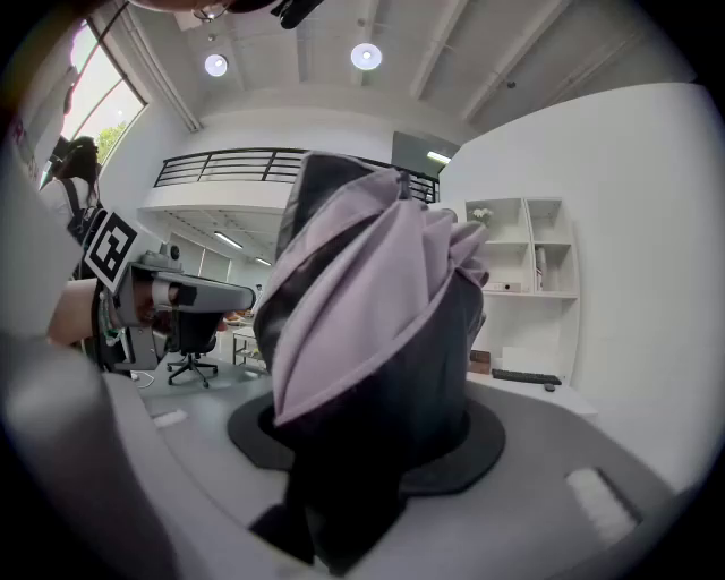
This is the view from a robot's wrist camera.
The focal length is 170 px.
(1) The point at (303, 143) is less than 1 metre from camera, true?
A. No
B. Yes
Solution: A. No
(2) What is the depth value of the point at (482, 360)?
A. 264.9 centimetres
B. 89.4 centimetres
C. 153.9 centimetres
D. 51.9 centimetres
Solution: B. 89.4 centimetres
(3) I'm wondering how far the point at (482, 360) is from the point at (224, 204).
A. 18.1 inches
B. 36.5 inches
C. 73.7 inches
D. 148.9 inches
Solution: D. 148.9 inches
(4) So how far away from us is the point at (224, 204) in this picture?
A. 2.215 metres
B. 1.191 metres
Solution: A. 2.215 metres
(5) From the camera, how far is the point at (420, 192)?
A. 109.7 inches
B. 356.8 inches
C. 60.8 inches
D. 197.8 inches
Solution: A. 109.7 inches
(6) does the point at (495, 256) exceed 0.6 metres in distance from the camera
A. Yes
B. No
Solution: A. Yes
